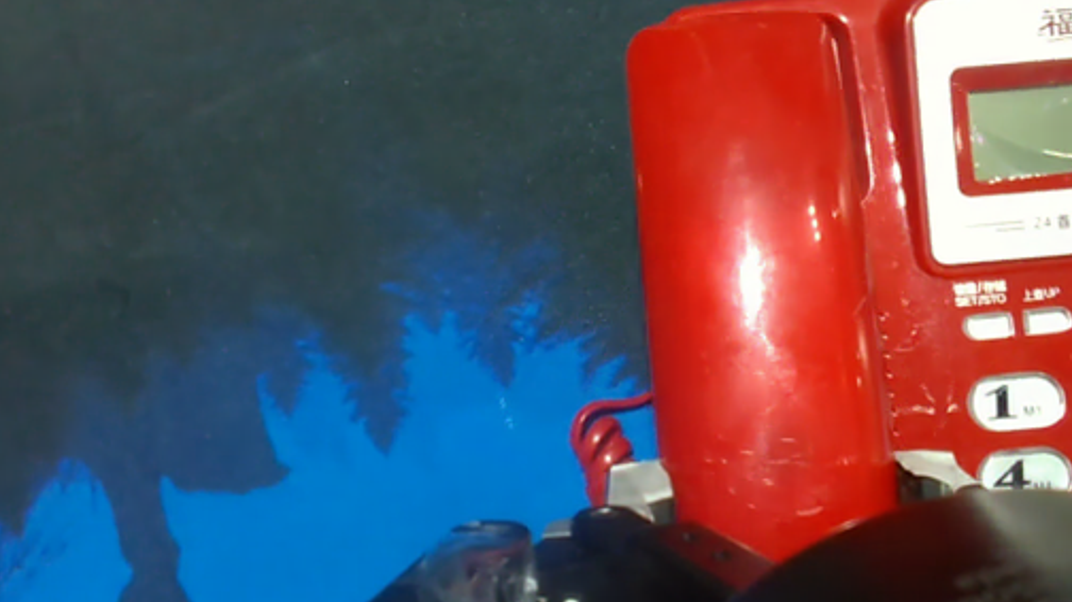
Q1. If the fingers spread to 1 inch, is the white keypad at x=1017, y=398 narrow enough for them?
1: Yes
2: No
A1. 1

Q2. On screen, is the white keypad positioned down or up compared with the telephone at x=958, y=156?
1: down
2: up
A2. 1

